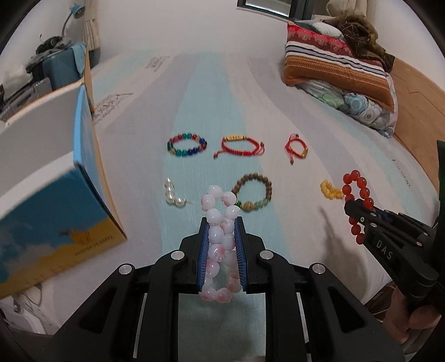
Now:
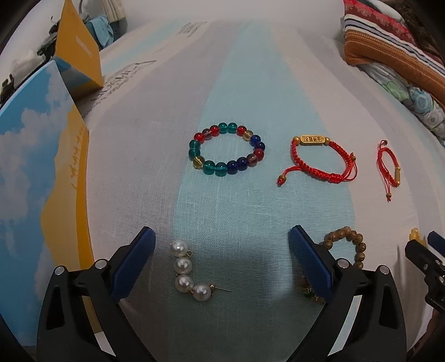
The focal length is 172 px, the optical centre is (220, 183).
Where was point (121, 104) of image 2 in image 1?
[117, 123]
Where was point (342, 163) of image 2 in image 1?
[254, 147]
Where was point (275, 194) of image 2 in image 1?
[213, 161]
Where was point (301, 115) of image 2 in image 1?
[231, 126]
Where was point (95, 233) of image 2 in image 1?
[114, 189]
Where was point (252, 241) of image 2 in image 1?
[202, 180]
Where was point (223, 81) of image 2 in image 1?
[183, 109]
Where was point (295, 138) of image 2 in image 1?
[224, 138]
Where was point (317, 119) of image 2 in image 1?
[241, 128]
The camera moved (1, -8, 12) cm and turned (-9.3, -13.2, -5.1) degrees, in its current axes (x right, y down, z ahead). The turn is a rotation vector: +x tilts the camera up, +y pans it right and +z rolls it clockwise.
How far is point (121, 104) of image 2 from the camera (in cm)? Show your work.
Match in image 1: (117, 123)
Lens distortion: too large to triangulate
Depth ≈ 20.5 cm
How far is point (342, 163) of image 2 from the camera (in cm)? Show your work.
Match in image 1: (254, 147)
Lens distortion: too large to triangulate
Depth ≈ 13.8 cm
